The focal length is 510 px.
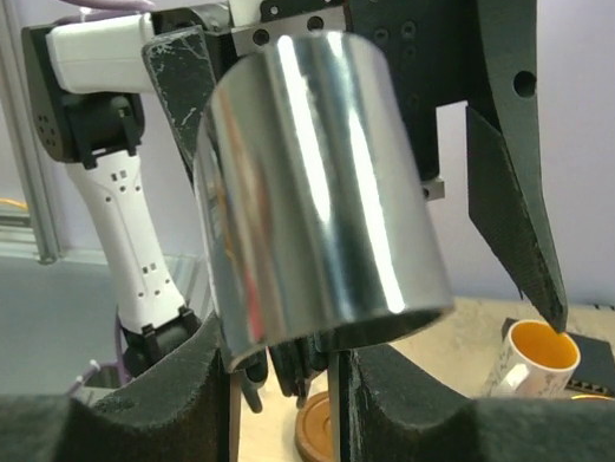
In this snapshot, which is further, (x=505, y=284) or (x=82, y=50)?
(x=505, y=284)

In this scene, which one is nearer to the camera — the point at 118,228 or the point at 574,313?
the point at 118,228

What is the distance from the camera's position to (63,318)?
758 millimetres

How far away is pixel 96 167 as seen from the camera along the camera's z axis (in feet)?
1.621

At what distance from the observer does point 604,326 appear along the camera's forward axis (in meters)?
0.875

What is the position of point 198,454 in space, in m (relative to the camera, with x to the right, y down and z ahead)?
(-0.014, 0.029, 0.066)

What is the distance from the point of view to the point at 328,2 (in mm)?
190

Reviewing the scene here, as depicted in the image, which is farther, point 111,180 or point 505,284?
point 505,284

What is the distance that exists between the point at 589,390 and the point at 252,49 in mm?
746

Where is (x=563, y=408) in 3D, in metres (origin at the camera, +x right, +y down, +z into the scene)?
(0.017, 0.012, 0.033)

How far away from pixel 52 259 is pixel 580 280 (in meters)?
0.932

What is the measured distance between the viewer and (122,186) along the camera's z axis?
51.4cm

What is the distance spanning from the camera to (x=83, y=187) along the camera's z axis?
50.2 cm

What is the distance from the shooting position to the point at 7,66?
2.285ft

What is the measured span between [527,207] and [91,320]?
0.726 meters

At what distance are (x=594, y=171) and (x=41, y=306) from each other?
0.880 m

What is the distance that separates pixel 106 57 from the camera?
395 millimetres

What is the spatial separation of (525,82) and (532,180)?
1.41 inches

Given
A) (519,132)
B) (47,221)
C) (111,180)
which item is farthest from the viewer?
(47,221)

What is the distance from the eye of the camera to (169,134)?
78.6 cm

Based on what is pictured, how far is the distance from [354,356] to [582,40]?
2.456 ft

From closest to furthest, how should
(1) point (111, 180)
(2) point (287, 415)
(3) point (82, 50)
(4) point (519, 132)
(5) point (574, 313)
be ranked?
(4) point (519, 132)
(3) point (82, 50)
(1) point (111, 180)
(2) point (287, 415)
(5) point (574, 313)

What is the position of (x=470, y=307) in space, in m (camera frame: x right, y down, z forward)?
(0.277, 0.131, 0.876)
